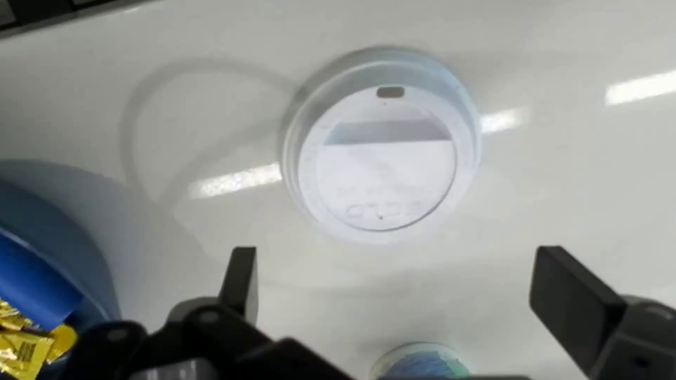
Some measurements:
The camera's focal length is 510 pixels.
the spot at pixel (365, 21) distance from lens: 213mm
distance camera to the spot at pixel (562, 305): 147mm
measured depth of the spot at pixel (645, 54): 228mm
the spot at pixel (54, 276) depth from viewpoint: 227mm
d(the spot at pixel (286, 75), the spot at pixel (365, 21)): 39mm
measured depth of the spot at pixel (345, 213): 235mm
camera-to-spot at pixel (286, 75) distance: 220mm
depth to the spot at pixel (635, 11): 220mm
